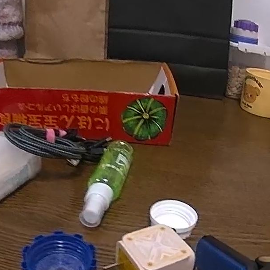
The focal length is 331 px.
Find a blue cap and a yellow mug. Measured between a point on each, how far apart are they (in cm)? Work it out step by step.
Blue cap: pixel (57, 263), depth: about 23.0 cm
Yellow mug: pixel (266, 97), depth: about 54.1 cm
Gap across the image: about 39.8 cm
Depth gap = 54.1 - 23.0 = 31.1 cm
Distance = sqrt(gap across the image^2 + depth gap^2) = sqrt(39.8^2 + 31.1^2) = 50.5 cm
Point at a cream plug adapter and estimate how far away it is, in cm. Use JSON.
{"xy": [156, 261], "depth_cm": 20.4}
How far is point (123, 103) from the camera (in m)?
0.413
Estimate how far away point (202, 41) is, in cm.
60.4
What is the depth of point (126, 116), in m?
0.421
